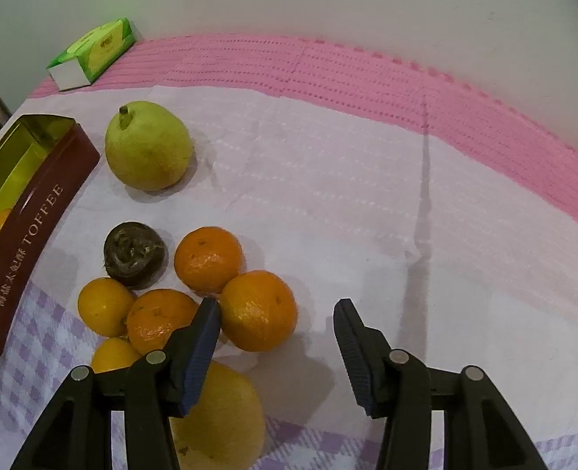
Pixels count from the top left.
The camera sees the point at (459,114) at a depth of 24 centimetres.
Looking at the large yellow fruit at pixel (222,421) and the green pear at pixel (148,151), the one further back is the green pear.
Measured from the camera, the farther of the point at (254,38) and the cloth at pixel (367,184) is the point at (254,38).
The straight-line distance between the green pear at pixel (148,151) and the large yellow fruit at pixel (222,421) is 15 centimetres.
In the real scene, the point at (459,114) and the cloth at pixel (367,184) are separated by 17 centimetres, point to point.
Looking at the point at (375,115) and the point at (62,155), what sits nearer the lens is the point at (62,155).
